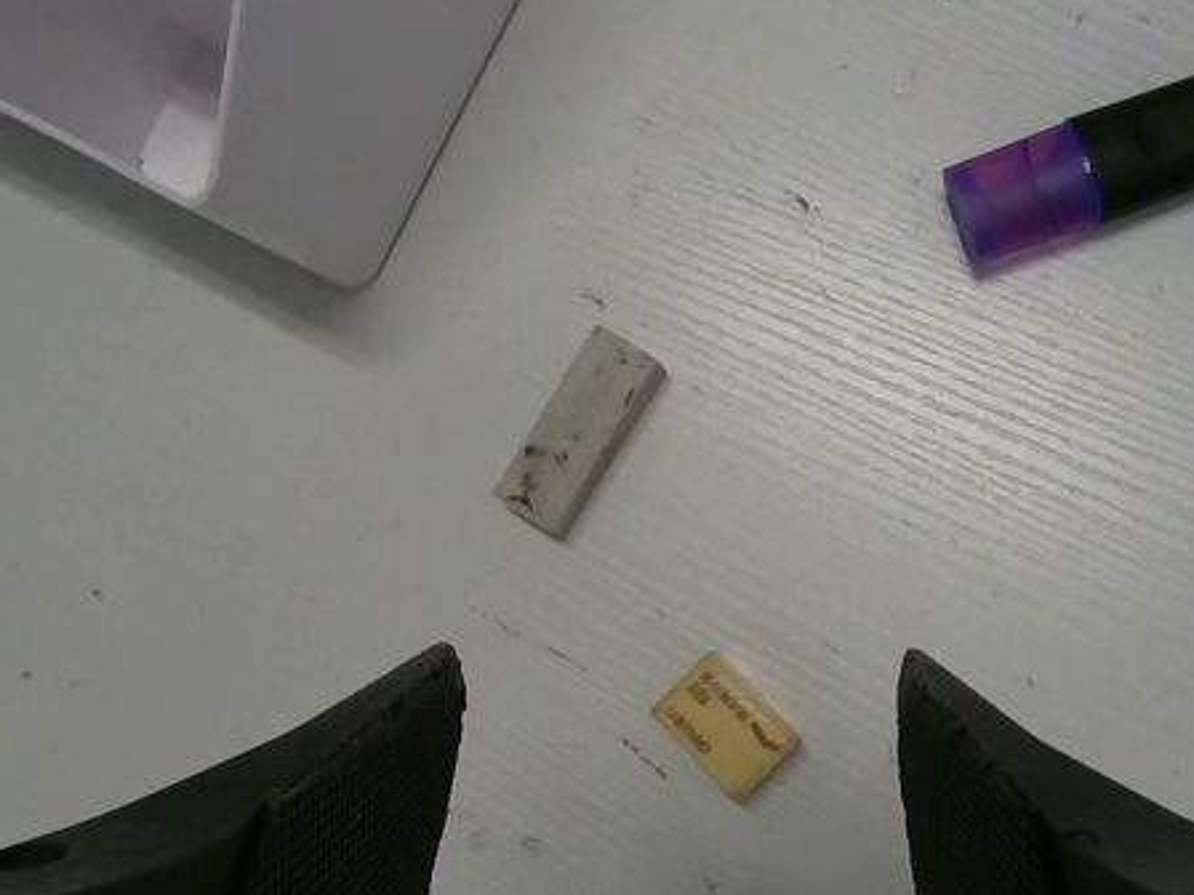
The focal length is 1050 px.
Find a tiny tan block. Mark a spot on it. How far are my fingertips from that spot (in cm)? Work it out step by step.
Where the fingertips would meet: pixel (676, 673), depth ≈ 14.9 cm
Tiny tan block: pixel (715, 715), depth ≈ 26.4 cm
Forward = object depth - fingertip depth = 26.4 - 14.9 = 11.5 cm
Right of the fingertips ≈ 0.5 cm
Down from the fingertips ≈ 2.3 cm
Total distance = √(forward² + right² + down²) = √(11.5² + 0.5² + 2.3²) = 11.7 cm
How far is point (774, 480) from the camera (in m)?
0.28
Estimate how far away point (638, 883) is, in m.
0.28
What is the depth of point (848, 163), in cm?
27.7
